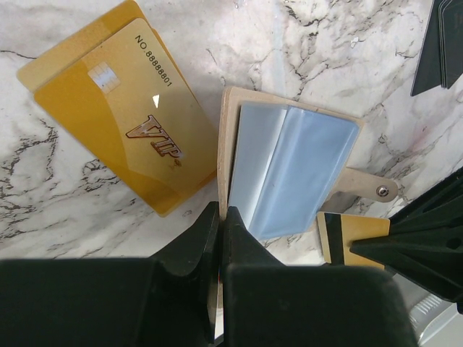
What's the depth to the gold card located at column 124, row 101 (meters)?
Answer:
The depth is 0.13 m.
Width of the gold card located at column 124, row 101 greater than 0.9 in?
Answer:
Yes
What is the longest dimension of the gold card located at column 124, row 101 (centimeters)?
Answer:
Around 9 cm, longest side.
